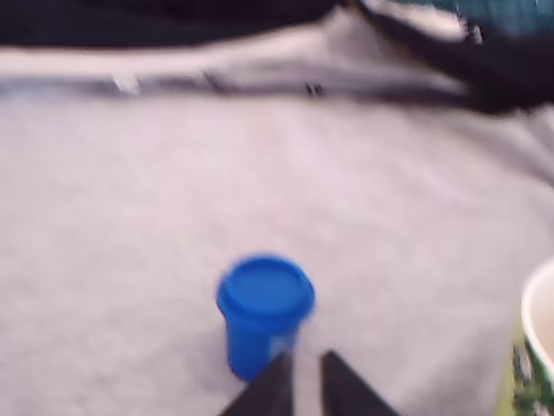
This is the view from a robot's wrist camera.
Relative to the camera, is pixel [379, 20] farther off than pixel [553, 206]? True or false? True
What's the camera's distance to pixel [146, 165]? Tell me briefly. Depth: 40.8 cm.
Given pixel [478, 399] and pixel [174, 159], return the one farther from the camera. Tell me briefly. Pixel [174, 159] lies farther out.
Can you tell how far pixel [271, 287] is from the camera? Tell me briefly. 28.4 cm from the camera.
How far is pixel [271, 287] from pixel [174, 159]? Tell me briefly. Straight line: 15.6 cm.
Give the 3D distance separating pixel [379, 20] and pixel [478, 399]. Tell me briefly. Best guess: 28.0 cm.
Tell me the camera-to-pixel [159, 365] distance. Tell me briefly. Depth: 28.8 cm.
